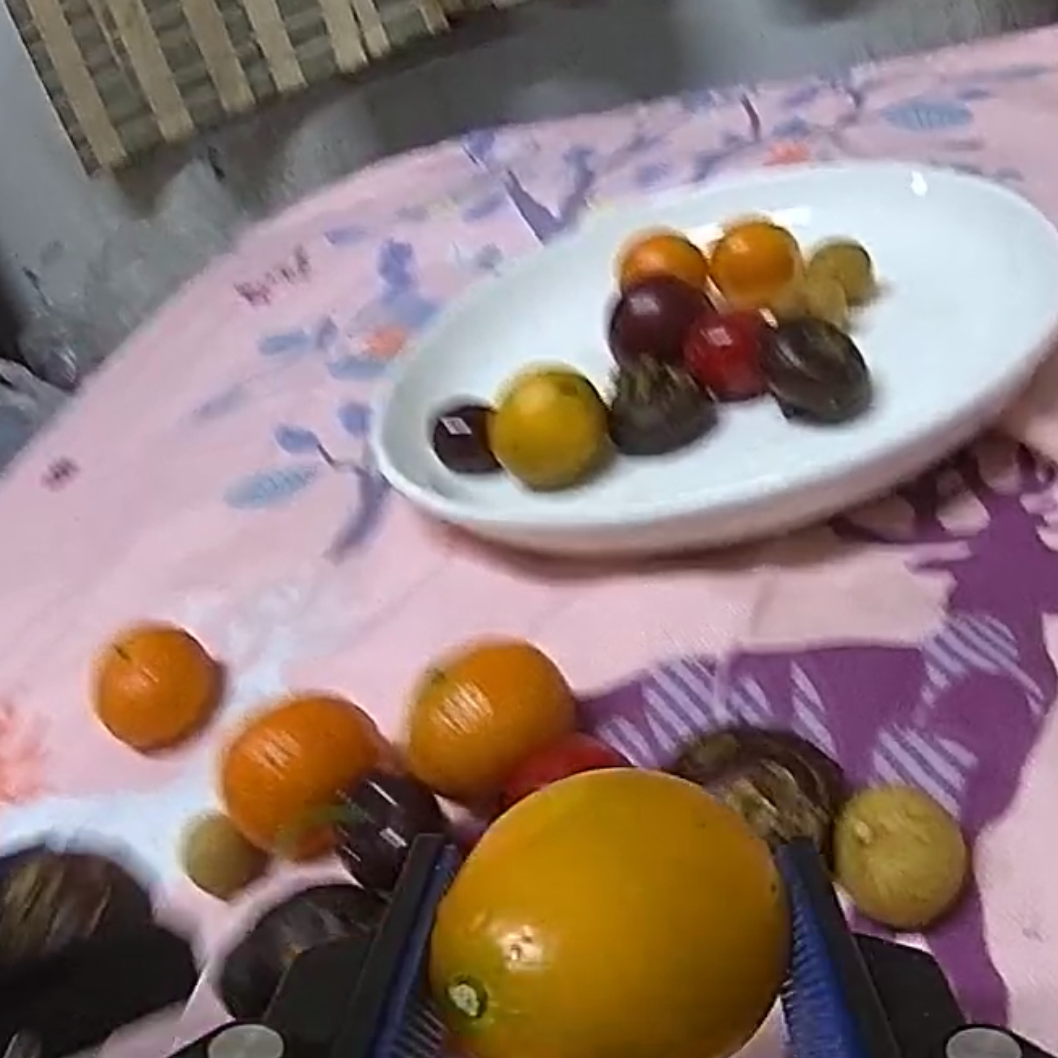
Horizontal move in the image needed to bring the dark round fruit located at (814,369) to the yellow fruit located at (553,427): left.
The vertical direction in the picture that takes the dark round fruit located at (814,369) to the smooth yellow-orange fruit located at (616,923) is down.
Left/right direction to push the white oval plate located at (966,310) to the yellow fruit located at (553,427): left.
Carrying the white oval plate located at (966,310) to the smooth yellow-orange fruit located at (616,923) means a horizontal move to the left in the frame.
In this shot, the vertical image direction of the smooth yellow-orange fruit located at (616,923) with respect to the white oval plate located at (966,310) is down.
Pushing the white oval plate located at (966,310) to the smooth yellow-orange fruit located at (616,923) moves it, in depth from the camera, closer
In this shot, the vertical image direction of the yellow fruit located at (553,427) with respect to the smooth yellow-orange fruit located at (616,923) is up.
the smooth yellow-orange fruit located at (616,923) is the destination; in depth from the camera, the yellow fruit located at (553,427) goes closer
